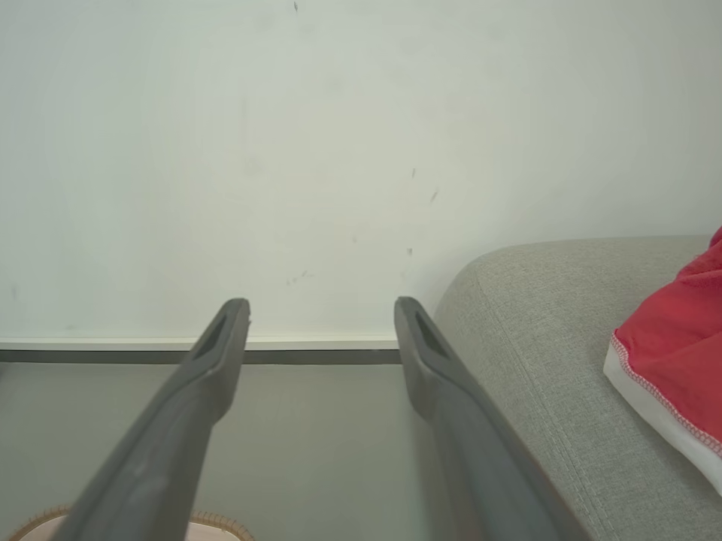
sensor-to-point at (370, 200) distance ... 55.5 centimetres
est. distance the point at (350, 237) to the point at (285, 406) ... 33.0 centimetres
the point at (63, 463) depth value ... 54.4 centimetres
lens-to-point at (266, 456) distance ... 56.2 centimetres
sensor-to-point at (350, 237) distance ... 58.3 centimetres
